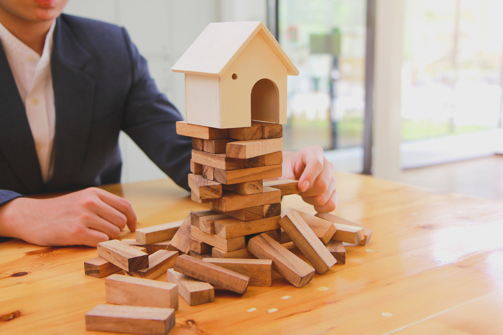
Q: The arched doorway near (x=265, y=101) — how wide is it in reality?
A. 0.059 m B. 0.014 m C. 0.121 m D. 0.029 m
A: D
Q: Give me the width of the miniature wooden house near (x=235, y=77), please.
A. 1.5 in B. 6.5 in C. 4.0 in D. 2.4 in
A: C
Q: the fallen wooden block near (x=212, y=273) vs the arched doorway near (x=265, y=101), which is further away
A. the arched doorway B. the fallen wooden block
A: A
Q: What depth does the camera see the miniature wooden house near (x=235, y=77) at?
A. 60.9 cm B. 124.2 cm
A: A
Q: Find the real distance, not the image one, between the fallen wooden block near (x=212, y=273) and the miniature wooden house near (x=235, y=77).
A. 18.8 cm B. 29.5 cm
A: A
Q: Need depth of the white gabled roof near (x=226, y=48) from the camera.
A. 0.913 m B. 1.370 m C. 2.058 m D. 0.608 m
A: D
